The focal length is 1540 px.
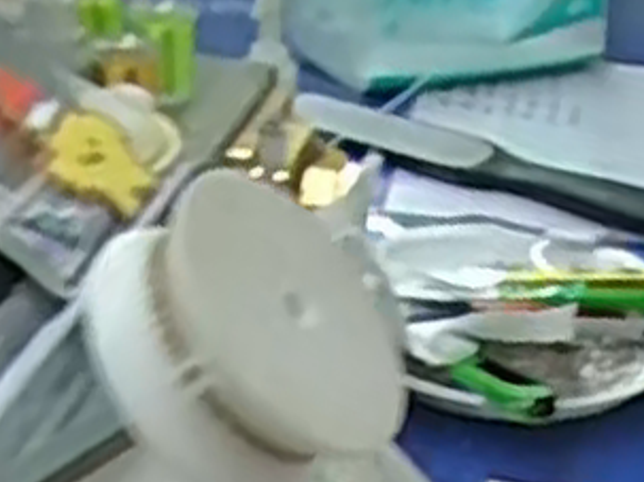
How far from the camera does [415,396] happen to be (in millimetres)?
506

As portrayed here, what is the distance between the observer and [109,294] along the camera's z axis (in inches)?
9.13

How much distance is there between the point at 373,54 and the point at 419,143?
0.089m

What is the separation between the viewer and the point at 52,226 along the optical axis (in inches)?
14.19

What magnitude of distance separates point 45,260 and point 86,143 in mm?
52

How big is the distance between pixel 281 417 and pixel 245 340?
1.2 centimetres

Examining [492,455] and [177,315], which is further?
[492,455]

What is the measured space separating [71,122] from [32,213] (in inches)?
1.85

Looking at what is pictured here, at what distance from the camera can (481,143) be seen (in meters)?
0.709

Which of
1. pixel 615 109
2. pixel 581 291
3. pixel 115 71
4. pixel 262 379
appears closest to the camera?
pixel 262 379

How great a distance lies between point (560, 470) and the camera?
494 mm

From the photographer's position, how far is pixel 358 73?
79.2 centimetres

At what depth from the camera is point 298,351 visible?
0.753ft

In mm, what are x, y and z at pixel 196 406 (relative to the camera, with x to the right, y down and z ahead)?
(-18, 24, 223)

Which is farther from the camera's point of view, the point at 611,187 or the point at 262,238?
the point at 611,187

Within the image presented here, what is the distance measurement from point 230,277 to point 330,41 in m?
0.572

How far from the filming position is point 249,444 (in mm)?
226

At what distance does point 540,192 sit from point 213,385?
1.552 ft

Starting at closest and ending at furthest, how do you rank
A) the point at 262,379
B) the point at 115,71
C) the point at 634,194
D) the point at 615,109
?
1. the point at 262,379
2. the point at 115,71
3. the point at 634,194
4. the point at 615,109

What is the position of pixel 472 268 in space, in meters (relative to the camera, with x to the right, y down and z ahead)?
(0.058, 0.011, 0.586)

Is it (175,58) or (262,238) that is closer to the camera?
(262,238)

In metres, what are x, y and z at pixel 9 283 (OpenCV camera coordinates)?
(-0.069, 0.009, 0.351)

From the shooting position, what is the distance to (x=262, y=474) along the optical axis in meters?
0.230
